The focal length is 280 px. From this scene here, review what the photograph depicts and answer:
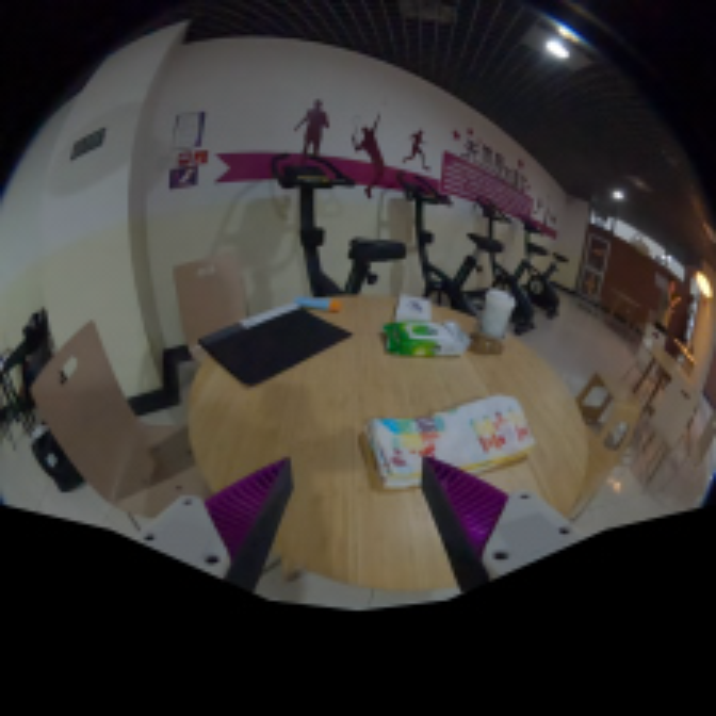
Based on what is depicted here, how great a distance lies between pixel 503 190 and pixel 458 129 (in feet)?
4.330

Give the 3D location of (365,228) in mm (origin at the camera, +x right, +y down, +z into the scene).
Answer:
(68, -1138, 2302)

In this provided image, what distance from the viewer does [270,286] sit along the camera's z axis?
82.44 inches

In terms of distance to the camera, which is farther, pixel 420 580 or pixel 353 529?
pixel 353 529

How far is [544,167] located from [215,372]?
6.055m

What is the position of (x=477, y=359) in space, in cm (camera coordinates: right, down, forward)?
(30.5, 0.7, 67.2)

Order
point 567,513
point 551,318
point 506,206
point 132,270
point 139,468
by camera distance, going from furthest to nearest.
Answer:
point 551,318
point 506,206
point 132,270
point 139,468
point 567,513

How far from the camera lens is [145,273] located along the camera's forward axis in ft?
4.324

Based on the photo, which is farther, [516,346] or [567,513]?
[516,346]

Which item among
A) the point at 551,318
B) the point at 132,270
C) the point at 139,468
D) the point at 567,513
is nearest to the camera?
the point at 567,513

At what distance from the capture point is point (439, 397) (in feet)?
1.746

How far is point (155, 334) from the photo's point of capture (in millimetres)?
1501

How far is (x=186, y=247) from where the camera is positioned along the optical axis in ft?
5.084

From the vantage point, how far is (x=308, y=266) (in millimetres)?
1689

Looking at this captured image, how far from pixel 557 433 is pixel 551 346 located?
3.080m

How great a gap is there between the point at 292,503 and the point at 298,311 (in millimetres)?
578

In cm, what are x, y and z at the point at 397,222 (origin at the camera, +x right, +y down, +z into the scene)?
(38.0, -129.3, 245.2)

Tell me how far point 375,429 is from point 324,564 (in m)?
0.213

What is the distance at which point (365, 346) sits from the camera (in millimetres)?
681

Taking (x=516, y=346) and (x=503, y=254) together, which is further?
(x=503, y=254)

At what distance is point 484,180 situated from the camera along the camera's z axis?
2776 mm

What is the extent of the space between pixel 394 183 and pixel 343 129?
737 mm

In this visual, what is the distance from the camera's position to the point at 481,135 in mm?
2349
